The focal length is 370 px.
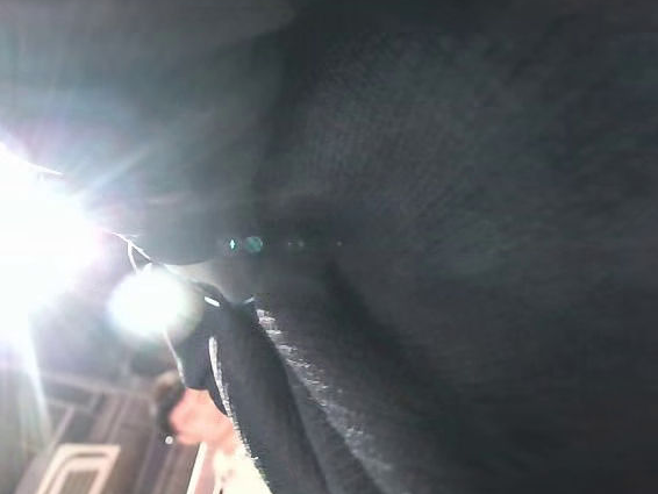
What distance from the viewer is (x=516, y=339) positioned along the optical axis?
7.0cm

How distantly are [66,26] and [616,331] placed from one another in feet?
0.320

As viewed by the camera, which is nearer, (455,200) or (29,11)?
(29,11)

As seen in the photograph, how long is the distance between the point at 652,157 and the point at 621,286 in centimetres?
2.1

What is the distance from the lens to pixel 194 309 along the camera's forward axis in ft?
0.434

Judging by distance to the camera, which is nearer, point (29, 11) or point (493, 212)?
point (29, 11)

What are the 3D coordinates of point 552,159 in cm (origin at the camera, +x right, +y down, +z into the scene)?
(3.8, -1.5, 6.5)

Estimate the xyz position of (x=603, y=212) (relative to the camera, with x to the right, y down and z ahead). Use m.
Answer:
(0.045, -0.006, 0.064)

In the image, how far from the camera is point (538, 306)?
0.227 ft

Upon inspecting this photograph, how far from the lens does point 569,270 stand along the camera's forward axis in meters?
0.067

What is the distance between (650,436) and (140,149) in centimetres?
10.1

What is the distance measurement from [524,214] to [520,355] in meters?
0.026

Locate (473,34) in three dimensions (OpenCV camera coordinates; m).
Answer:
(0.027, -0.039, 0.070)

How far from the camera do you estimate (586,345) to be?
6.5cm

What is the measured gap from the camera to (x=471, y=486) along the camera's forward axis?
0.062 metres

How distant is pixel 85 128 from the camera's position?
0.062 metres

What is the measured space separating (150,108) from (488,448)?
8.1cm

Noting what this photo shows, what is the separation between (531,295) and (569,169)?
2.3 cm

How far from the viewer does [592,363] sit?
64 mm

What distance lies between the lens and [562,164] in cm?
6.5
